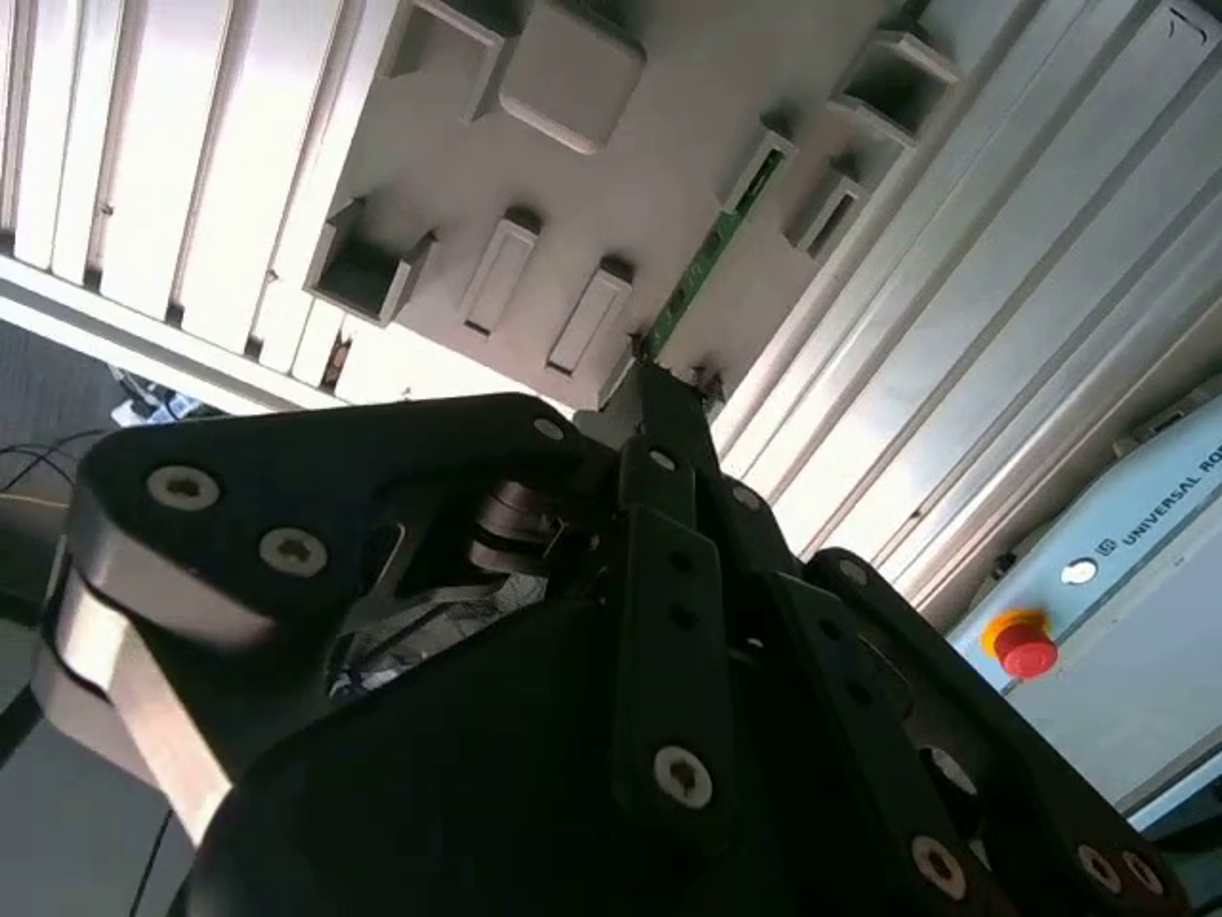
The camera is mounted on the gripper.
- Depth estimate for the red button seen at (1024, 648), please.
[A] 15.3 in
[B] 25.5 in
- [A] 15.3 in
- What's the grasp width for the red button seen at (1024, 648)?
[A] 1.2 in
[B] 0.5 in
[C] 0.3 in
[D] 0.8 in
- [A] 1.2 in
